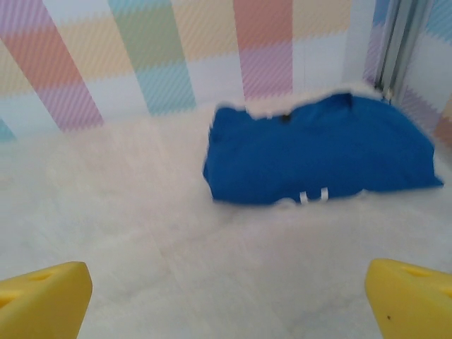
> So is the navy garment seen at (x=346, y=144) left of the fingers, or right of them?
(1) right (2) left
(1) right
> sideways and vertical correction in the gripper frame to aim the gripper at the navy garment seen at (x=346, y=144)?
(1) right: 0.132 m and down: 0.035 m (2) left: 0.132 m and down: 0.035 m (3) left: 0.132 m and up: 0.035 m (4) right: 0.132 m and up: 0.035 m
(1) right: 0.132 m and down: 0.035 m
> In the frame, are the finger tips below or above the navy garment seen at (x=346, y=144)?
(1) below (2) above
(1) below
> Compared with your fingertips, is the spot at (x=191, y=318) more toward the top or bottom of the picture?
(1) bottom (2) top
(1) bottom
